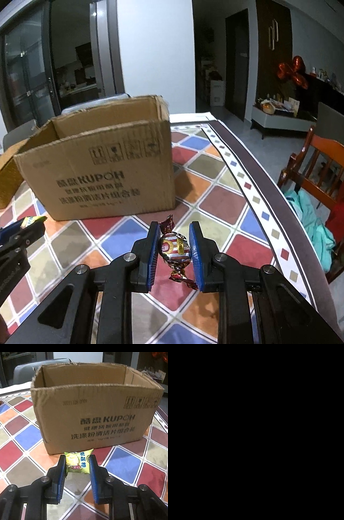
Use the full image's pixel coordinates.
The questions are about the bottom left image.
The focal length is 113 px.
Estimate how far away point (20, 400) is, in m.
0.412
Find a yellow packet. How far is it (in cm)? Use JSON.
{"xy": [78, 462], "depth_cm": 10.8}
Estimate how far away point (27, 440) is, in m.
0.262
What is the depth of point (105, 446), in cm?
24.4
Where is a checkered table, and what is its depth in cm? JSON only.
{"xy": [9, 457], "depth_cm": 22.5}
